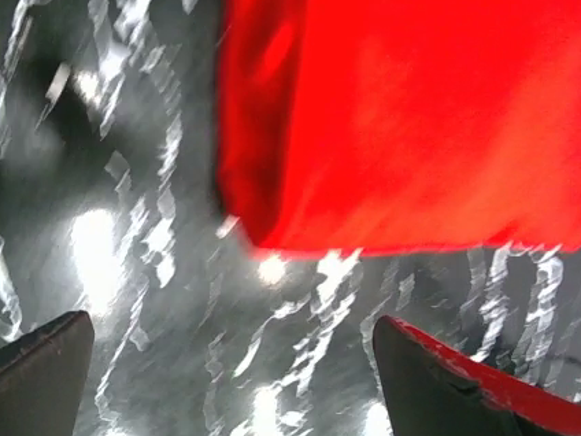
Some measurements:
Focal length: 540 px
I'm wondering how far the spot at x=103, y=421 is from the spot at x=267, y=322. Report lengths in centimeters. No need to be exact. ~9 cm
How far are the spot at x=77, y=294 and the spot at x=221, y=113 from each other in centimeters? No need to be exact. ~9 cm
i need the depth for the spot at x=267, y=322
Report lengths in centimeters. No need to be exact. ~27 cm
